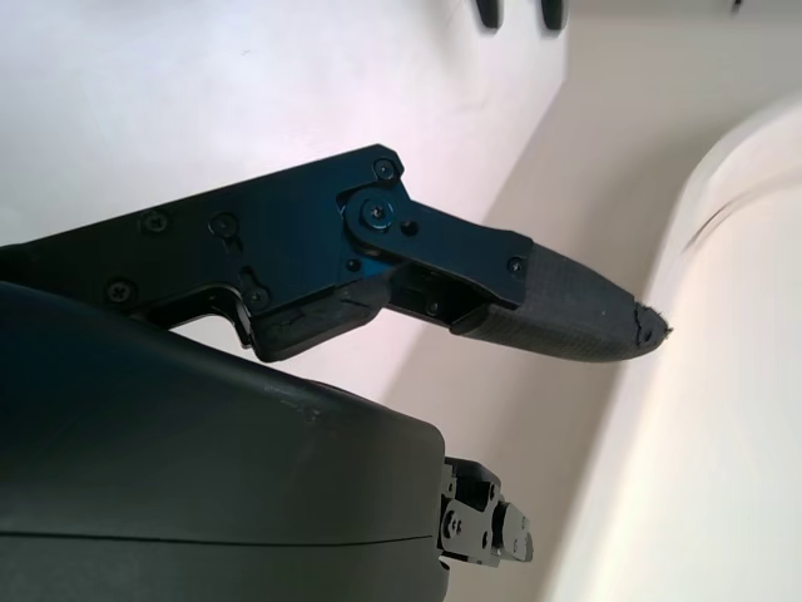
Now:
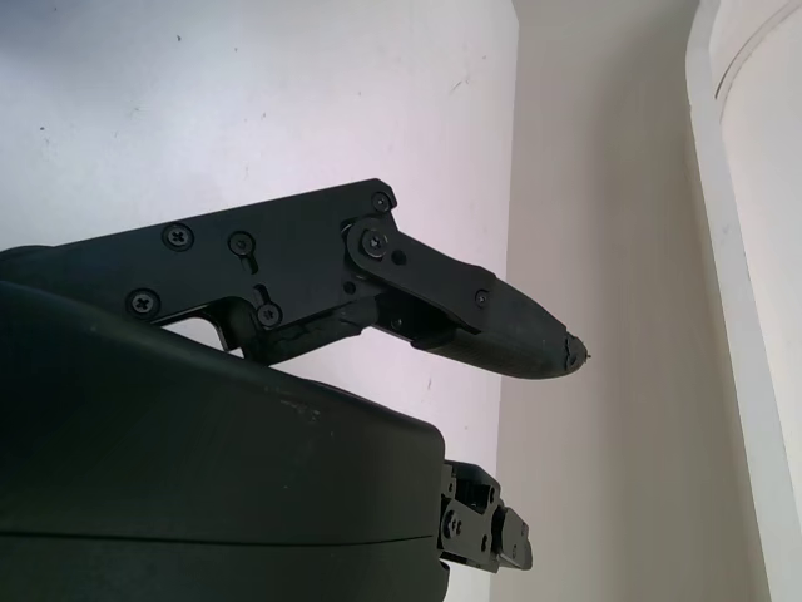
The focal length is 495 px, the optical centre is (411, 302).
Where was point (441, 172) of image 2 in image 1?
[412, 167]
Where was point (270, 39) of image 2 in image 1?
out of view
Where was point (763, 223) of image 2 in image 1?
[689, 336]
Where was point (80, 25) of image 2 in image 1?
out of view
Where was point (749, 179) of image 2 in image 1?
[696, 294]
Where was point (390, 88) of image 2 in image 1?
[388, 74]
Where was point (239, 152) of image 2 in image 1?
[201, 73]
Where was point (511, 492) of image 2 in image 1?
hidden
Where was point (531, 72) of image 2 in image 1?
[554, 115]
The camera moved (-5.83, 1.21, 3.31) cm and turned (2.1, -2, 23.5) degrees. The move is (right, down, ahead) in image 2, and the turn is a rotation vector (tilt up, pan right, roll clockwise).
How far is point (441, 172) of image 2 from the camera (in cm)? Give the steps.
Match in image 1: (412, 167)
Lens distortion: small
Without the rotation = (412, 167) rotated by (-2.1, 2, -23.5) degrees = (379, 193)
Shift in x = 379 - 441 = -62 px
Pixels from centre = 379 - 411 = -32 px
Depth = (focal length * move right - pixels from centre * move ahead) / shift = (495 * (-5.83) - (-32) * 3.31) / (-62) = (-2885.85 - (-105.92)) / (-62) = -2779.93 / (-62) = 44.8 cm
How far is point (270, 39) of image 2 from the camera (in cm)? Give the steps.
Match in image 1: out of view, so can't triangulate
Depth ≈ 25.9 cm
